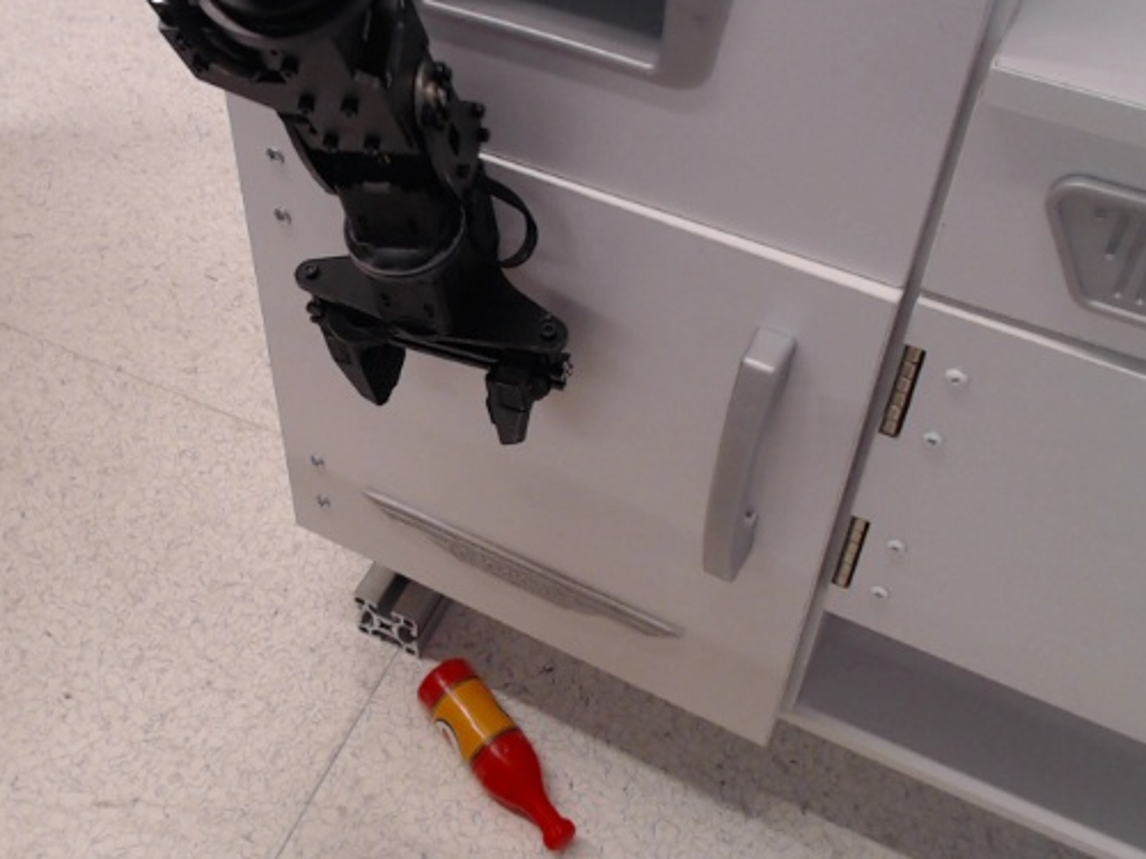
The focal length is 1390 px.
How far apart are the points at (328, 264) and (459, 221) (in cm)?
7.3
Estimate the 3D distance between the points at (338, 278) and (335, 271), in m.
0.003
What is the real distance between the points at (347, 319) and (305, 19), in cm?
20.4
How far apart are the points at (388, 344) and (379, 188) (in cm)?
12.7
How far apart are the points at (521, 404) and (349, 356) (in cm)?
7.0
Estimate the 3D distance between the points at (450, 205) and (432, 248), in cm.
1.8
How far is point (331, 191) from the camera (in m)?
0.443
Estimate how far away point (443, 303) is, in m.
0.468
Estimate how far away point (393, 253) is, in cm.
45.0
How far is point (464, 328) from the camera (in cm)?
48.4
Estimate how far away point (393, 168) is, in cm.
42.6
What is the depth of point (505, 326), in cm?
48.2
